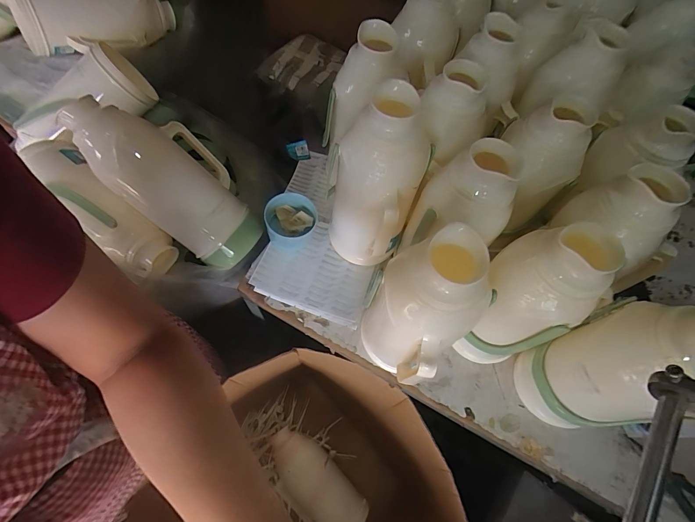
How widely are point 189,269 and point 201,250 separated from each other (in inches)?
2.34

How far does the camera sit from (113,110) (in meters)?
0.637

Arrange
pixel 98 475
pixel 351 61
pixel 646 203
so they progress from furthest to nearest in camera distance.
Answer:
pixel 351 61
pixel 646 203
pixel 98 475

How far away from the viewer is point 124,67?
0.818 m

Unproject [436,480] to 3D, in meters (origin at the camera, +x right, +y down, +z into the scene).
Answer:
(0.196, 0.481, 0.756)

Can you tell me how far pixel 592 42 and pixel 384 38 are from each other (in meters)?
0.357

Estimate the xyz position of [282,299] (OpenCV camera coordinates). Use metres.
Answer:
(-0.136, 0.080, 0.720)

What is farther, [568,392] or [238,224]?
[238,224]

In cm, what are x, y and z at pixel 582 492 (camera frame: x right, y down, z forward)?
(41.5, 40.7, 60.6)

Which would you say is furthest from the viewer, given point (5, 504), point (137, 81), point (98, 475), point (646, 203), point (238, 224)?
point (137, 81)

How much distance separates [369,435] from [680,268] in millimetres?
1001

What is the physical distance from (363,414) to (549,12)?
119.8cm

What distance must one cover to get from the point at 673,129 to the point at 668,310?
0.282 metres

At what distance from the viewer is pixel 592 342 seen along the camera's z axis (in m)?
0.518

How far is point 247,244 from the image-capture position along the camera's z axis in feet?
2.548

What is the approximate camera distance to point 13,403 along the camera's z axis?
0.223 meters

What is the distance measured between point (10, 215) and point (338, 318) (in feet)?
1.825

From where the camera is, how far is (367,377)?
87.0cm

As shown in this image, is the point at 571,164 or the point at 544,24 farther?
the point at 544,24

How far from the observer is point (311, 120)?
1.451 meters

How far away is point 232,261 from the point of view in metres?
0.753

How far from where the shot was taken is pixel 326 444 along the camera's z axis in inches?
47.14

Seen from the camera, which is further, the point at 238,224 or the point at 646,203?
the point at 238,224
